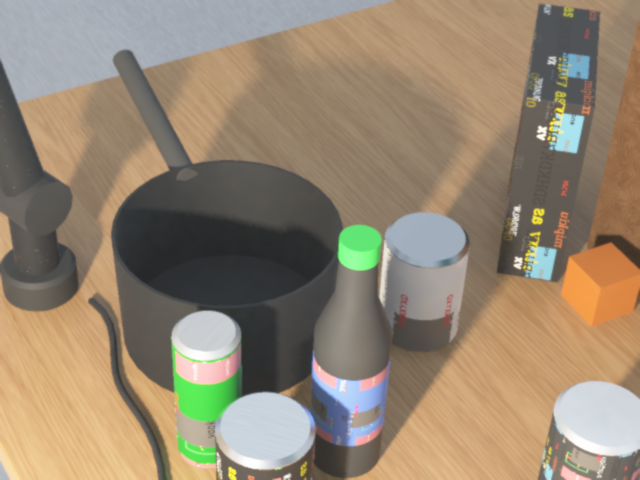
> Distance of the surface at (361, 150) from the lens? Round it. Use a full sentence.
The camera is separated from the surface at (361, 150) by 138 cm.
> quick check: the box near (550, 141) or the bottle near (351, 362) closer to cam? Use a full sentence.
Comparing the box near (550, 141) and the bottle near (351, 362), the smaller distance from the camera belongs to the bottle.
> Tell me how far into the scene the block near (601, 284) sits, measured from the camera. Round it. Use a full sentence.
Along the camera's viewing axis, the block near (601, 284) is 115 cm out.
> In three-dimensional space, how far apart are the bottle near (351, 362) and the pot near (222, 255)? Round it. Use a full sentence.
The actual distance between the bottle near (351, 362) and the pot near (222, 255) is close to 32 cm.
